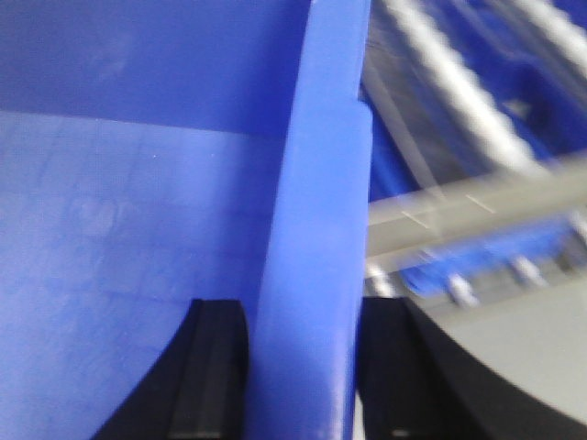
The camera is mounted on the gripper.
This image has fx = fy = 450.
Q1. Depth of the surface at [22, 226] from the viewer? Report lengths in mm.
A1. From the viewpoint of this photo, the surface at [22, 226] is 290mm away.

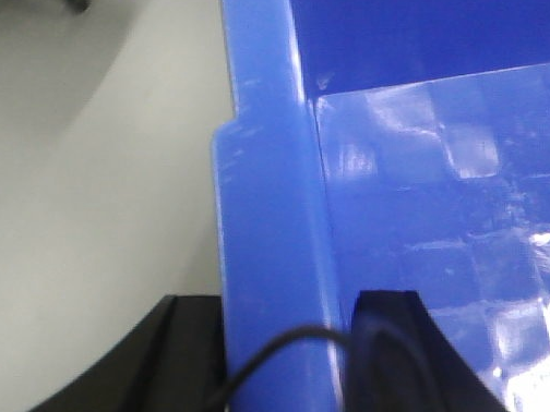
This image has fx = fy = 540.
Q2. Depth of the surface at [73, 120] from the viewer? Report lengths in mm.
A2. From the viewpoint of this photo, the surface at [73, 120] is 1428mm away.

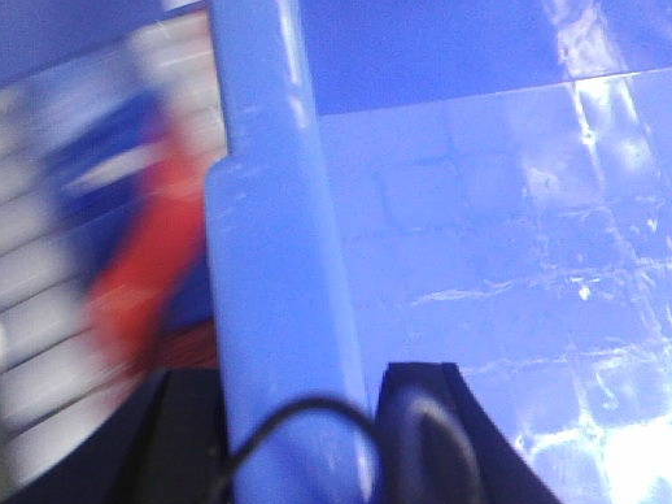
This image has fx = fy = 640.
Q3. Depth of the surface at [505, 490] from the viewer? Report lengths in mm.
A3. From the viewpoint of this photo, the surface at [505, 490] is 78mm away.

